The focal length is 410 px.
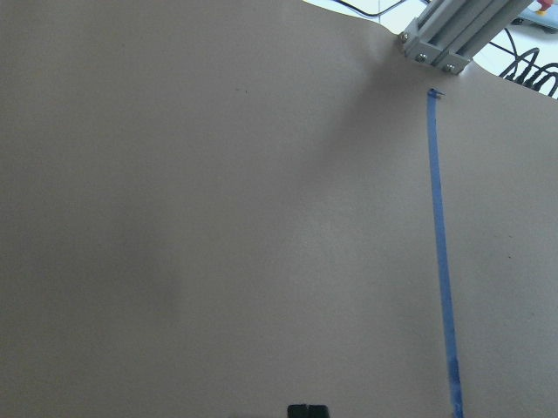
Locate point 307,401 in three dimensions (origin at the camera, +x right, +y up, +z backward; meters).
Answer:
(0.018, -0.121, -0.258)

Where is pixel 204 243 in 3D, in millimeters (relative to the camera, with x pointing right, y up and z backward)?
(-51, -22, -274)

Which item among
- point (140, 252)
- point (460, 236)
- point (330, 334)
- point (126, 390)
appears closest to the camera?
point (126, 390)

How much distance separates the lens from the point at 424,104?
1.296 feet

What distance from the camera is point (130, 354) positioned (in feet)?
0.772

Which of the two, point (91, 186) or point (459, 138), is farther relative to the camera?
point (459, 138)

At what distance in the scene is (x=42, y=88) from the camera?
27.5 cm

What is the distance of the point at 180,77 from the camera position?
1.032 ft

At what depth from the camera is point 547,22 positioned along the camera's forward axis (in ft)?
2.226

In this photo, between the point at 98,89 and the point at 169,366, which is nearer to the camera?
the point at 169,366

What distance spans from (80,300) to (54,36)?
0.631ft

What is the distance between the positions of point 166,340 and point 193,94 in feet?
0.596

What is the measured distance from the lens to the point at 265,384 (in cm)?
25.3

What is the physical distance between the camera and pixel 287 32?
1.209 feet

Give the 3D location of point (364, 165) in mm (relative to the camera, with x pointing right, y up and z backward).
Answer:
(72, 39, -344)

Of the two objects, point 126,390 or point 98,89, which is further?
point 98,89

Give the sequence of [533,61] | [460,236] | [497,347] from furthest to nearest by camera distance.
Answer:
[533,61], [460,236], [497,347]

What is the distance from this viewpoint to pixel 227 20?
0.350 m

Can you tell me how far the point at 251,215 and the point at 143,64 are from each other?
0.469 feet

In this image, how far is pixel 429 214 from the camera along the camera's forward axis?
1.141 ft

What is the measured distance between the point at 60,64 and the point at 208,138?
0.114 m

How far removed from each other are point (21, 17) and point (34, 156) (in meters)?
0.112

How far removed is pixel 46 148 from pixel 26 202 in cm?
3.9
